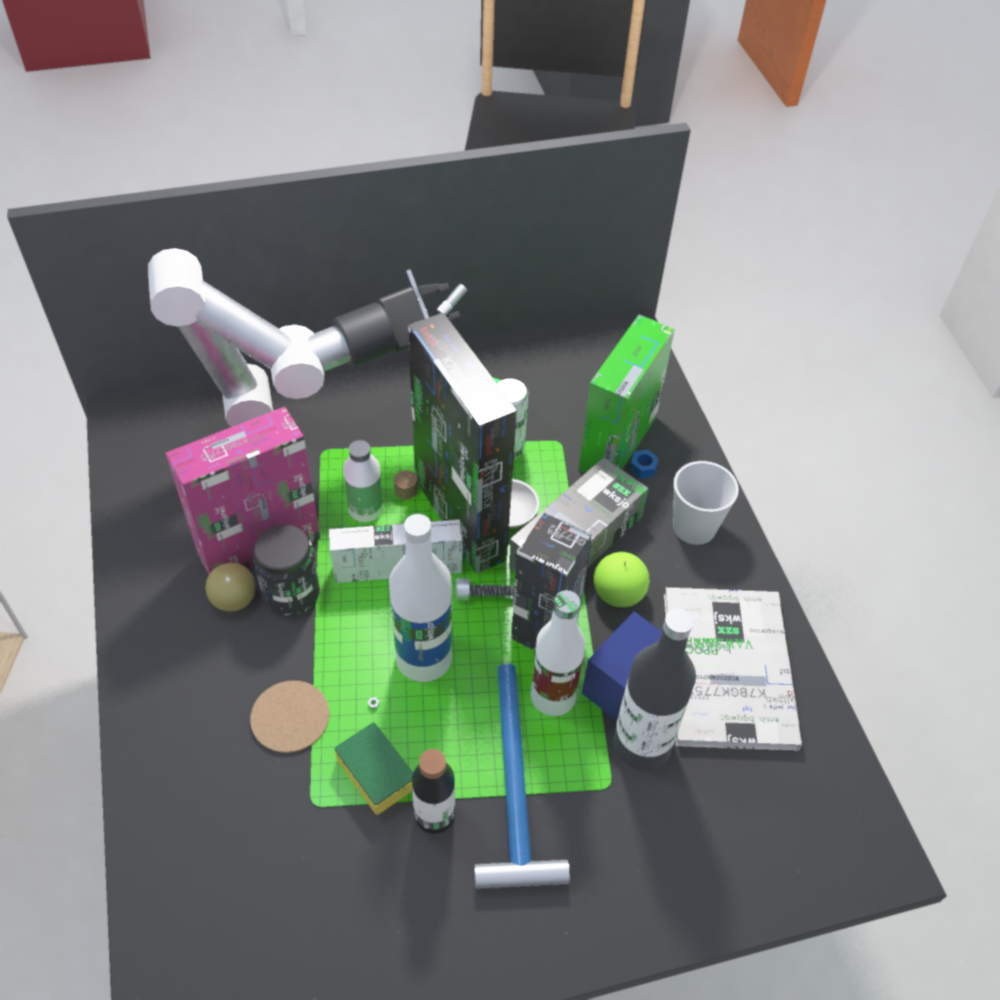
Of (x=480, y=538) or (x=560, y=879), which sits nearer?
(x=560, y=879)

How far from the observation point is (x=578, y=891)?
1304 millimetres

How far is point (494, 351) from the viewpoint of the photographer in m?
1.86

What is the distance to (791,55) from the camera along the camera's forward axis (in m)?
3.72

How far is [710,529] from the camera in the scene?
158.8 cm

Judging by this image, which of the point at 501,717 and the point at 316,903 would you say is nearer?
the point at 316,903

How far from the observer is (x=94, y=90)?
12.329 feet

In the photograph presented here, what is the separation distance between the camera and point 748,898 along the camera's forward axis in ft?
4.28

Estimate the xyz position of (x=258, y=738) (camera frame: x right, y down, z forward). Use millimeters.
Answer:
(-310, 306, 1405)

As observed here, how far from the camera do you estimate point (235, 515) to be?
4.820 feet

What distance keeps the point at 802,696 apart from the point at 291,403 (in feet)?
2.97

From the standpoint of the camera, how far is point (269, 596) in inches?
58.70

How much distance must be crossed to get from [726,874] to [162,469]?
1.00 metres

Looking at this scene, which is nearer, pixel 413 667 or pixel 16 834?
pixel 413 667

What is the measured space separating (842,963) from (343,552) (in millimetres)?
1299

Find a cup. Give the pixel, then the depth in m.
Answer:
[703, 494], 1.633 m

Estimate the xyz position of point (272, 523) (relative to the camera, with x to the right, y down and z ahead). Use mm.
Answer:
(-316, 33, 1523)

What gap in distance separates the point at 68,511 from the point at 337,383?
117.3cm
